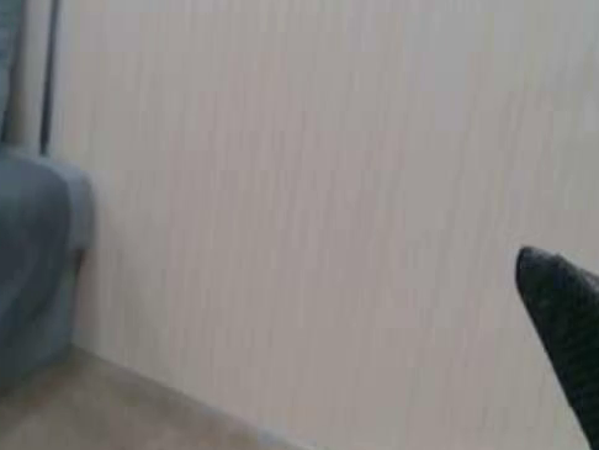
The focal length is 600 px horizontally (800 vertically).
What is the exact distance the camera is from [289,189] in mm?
1085

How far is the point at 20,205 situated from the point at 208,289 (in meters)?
0.370

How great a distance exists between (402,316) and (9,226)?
0.663 m

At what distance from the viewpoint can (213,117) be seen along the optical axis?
1100 millimetres

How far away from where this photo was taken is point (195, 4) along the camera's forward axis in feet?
3.562

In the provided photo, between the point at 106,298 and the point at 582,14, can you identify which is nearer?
the point at 582,14

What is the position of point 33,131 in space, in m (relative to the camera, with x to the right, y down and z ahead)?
(-0.545, -0.146, 1.173)

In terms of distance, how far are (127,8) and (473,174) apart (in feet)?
2.148

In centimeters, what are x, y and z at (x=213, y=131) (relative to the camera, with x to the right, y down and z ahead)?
(-16.0, -12.9, 110.2)

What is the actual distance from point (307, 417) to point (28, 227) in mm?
561

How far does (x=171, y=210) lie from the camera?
3.724 ft

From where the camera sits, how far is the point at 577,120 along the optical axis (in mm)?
988

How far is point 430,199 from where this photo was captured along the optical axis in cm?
104.0

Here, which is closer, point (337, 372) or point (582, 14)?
point (582, 14)

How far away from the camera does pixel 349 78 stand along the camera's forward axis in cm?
104.6

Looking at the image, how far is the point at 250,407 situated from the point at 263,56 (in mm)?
491

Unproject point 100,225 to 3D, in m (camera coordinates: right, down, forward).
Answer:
(-0.402, -0.001, 1.170)

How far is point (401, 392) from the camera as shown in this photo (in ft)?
3.547

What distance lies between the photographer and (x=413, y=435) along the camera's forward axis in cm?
108.4

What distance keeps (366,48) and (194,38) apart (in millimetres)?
308
